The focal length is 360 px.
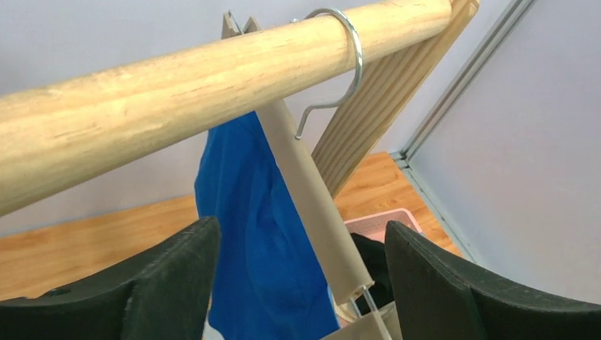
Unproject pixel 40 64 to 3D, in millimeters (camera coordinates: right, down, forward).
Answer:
(-300, -121, 408)

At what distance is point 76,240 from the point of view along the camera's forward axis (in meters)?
0.616

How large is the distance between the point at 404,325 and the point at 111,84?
0.116 metres

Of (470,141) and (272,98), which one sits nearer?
(272,98)

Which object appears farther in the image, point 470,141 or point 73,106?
point 470,141

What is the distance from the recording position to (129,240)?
64.2 centimetres

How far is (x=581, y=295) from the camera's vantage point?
718 mm

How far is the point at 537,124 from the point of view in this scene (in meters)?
0.734

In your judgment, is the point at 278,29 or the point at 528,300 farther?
the point at 278,29

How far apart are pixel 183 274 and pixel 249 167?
165 mm

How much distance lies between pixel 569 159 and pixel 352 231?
0.451 m

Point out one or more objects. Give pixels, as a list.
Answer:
- wire hook [359,55]
- blue cloth [267,251]

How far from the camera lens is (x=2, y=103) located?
8.5 centimetres

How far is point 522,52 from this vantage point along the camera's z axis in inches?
28.81

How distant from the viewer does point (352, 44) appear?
161 millimetres

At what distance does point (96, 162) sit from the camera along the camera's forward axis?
9.6 centimetres

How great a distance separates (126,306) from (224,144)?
0.202 meters

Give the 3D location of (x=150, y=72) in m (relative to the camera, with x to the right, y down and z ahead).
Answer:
(-0.044, -0.029, 0.106)
